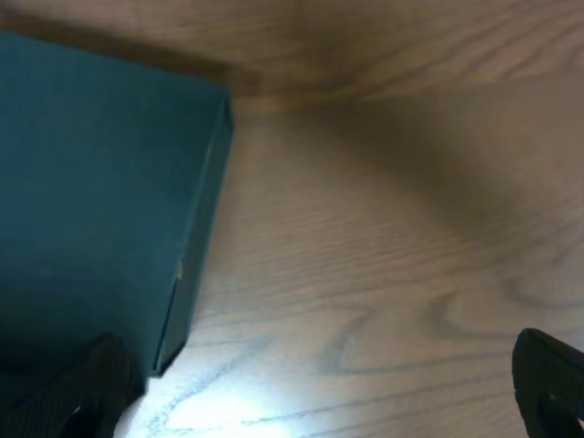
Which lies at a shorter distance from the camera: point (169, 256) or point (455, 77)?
point (169, 256)

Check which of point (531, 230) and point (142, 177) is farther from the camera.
point (531, 230)

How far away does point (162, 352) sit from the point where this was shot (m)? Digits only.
0.220

